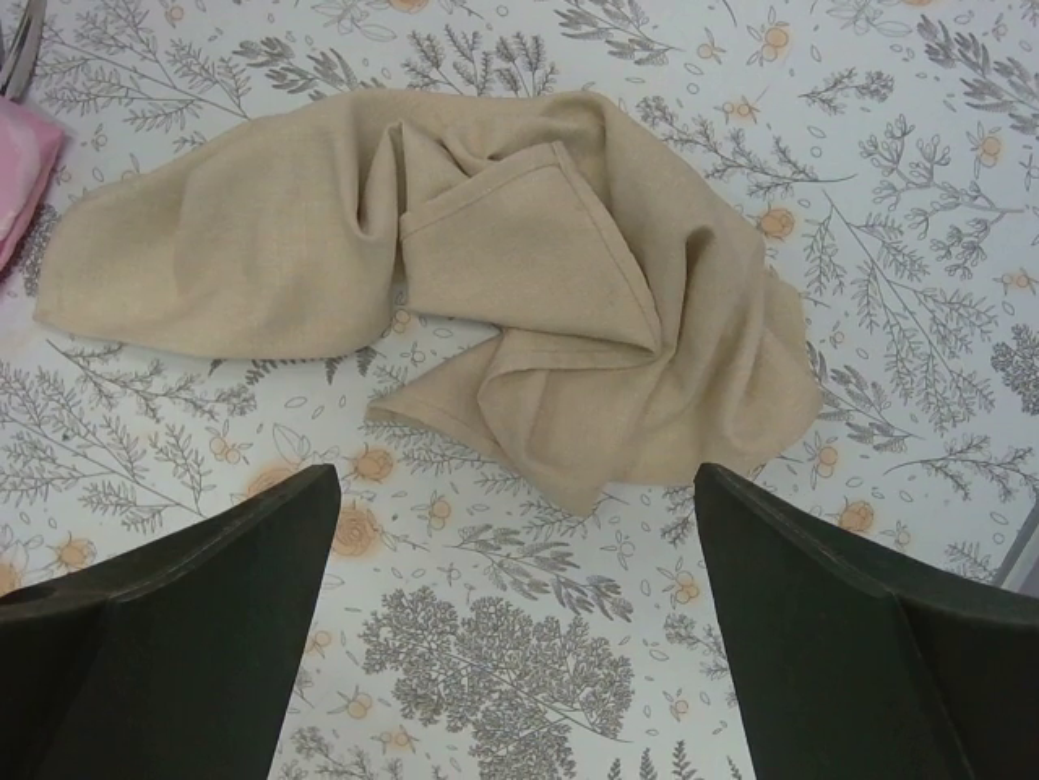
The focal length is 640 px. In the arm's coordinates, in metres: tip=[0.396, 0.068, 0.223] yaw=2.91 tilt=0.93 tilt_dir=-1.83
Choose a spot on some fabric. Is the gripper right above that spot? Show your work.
Fabric: pixel (646, 358)
Spot straight below the gripper: (508, 452)
Error right in the image ≈ 0.072 m
Error up in the image ≈ 0.049 m
Image right, in the arm's axes = (cos(yaw), sin(yaw)) = (cos(2.91), sin(2.91)) = (-0.973, 0.230)
Image up, in the arm's axes = (-sin(yaw), cos(yaw)) = (-0.230, -0.973)
Move = error right · image right + error up · image up = 0.072 · (-0.973, 0.230) + 0.049 · (-0.230, -0.973) = (-0.081, -0.031) m
Goal = tip + move = (0.396, 0.068) + (-0.081, -0.031) = (0.315, 0.037) m
Distance to move = √((-0.081)² + (-0.031)²) = 0.087 m
Lined up (within 0.02 m)? 0.087 ≥ 0.02, so no
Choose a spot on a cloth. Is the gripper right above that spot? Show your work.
Cloth: pixel (30, 142)
Spot straight below the gripper: (508, 452)
Error right in the image ≈ -0.252 m
Error up in the image ≈ 0.162 m
Image right, in the arm's axes = (cos(yaw), sin(yaw)) = (cos(2.91), sin(2.91)) = (-0.973, 0.230)
Image up, in the arm's axes = (-sin(yaw), cos(yaw)) = (-0.230, -0.973)
Move = error right · image right + error up · image up = -0.252 · (-0.973, 0.230) + 0.162 · (-0.230, -0.973) = (0.208, -0.216) m
Goal = tip + move = (0.396, 0.068) + (0.208, -0.216) = (0.604, -0.148) m
Distance to move = √(0.208² + (-0.216)²) = 0.300 m
Lined up (within 0.02 m)? 0.300 ≥ 0.02, so no
